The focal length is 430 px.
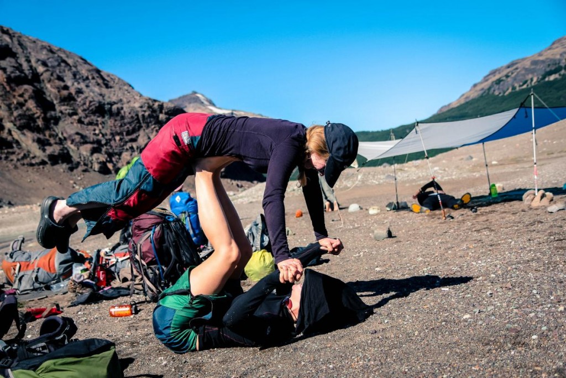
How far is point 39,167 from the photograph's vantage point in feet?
131

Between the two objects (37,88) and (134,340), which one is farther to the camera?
(37,88)

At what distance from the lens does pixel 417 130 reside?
1120 centimetres

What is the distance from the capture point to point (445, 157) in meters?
32.4

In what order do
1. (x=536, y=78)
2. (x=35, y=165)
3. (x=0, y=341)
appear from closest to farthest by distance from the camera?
(x=0, y=341), (x=35, y=165), (x=536, y=78)

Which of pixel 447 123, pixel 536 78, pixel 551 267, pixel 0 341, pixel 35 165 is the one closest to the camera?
pixel 0 341

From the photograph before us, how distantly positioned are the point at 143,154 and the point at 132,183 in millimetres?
253

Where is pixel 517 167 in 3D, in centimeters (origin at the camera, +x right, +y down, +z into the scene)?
(1175, -108, 2178)

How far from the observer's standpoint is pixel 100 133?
155ft

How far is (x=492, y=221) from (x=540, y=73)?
68.3 meters

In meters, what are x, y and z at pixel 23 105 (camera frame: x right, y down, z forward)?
(-25.33, -8.15, 42.44)

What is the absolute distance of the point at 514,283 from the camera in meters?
3.78

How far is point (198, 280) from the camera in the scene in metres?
3.46

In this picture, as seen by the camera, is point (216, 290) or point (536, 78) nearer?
point (216, 290)

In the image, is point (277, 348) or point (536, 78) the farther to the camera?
point (536, 78)

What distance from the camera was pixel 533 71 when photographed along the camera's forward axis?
66875 mm

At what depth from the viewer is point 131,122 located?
49.5m

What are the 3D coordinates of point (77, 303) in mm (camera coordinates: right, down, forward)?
(-2658, 1481, 5629)

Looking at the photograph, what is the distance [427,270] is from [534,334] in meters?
2.08

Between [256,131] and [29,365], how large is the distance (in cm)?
211

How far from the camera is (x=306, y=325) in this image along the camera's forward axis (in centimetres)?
343

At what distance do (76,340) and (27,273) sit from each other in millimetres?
4410

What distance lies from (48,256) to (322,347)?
17.8ft
